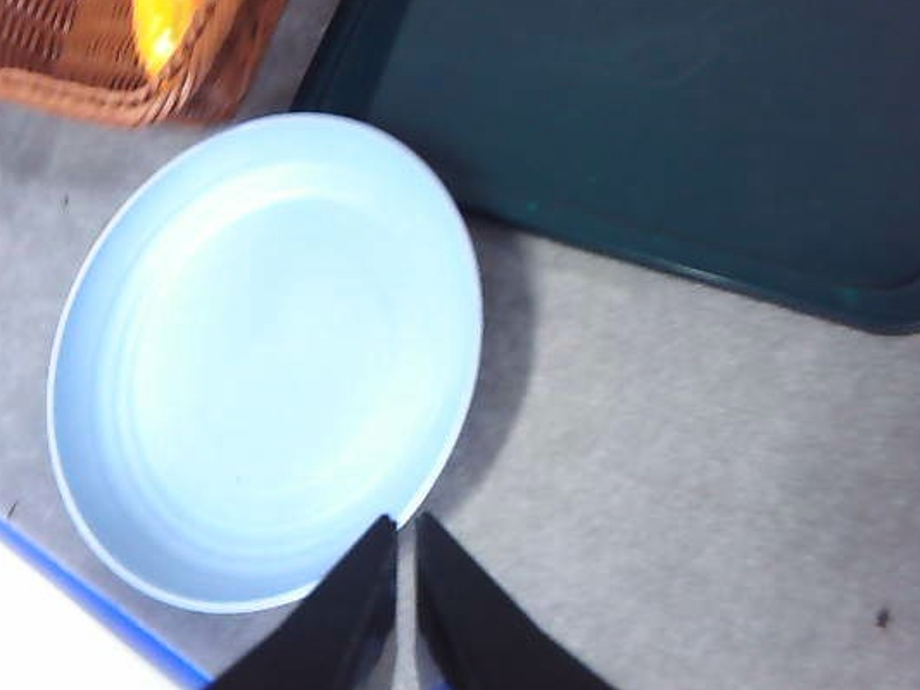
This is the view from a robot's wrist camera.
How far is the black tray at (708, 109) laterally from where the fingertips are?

right by 10.7 cm

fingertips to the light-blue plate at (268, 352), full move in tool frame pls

left by 5.7 cm / down by 4.9 cm / forward by 20.4 cm

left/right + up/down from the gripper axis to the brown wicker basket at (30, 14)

left by 20.1 cm / up by 8.8 cm

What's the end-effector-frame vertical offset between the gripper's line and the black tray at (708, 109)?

up by 5.2 cm

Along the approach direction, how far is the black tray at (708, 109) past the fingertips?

approx. 18.2 cm

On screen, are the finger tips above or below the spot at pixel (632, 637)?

above

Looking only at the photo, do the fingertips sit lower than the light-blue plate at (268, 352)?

yes

